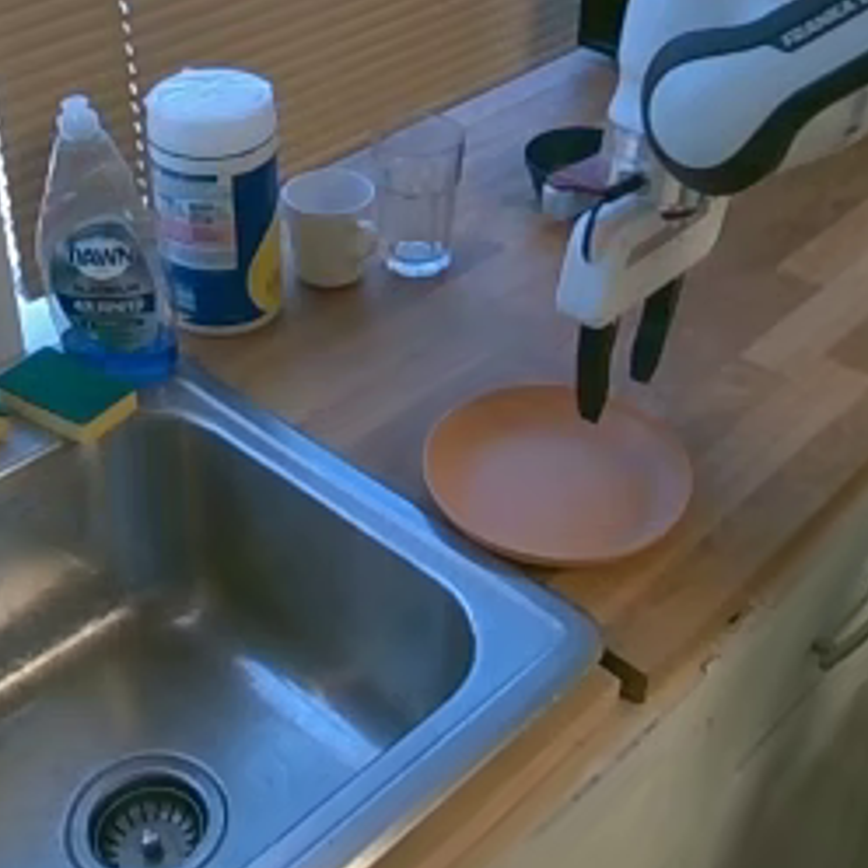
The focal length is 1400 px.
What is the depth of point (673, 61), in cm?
83.2
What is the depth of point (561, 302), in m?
0.96
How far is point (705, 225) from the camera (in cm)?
105.9
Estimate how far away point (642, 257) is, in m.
0.98
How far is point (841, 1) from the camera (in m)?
0.76
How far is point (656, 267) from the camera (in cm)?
100.6
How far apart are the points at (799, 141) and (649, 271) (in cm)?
19.3
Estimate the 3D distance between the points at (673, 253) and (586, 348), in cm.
9.6
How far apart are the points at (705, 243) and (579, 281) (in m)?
0.17
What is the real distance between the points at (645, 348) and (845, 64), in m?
0.38
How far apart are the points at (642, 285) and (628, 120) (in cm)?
12.0
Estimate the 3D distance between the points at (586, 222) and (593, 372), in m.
0.14
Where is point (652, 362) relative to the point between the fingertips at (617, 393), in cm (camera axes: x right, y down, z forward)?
3.1, -2.2, 1.9
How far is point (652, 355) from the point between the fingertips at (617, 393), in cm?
4.5
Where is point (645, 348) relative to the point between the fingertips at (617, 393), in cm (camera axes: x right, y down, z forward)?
2.6, -3.3, 2.0
